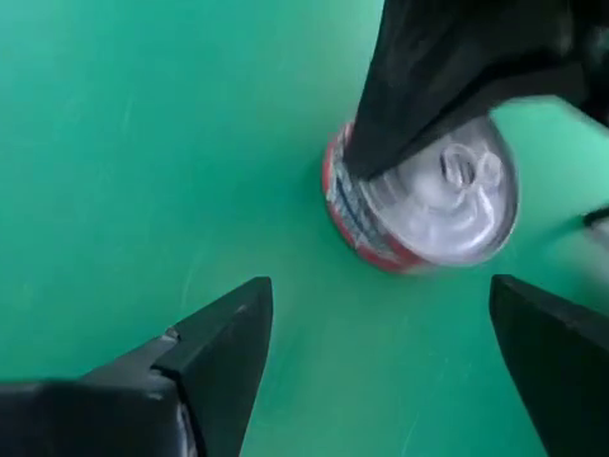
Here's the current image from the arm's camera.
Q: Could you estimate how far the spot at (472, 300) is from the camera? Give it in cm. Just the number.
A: 19.9
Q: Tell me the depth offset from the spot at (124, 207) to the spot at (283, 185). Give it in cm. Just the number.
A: 2.6
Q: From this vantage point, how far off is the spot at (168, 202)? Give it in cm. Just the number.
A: 16.0
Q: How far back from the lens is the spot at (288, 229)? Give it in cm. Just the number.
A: 17.4
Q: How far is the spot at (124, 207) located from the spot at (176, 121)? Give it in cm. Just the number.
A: 4.1
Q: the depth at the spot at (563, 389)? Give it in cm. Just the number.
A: 7.3
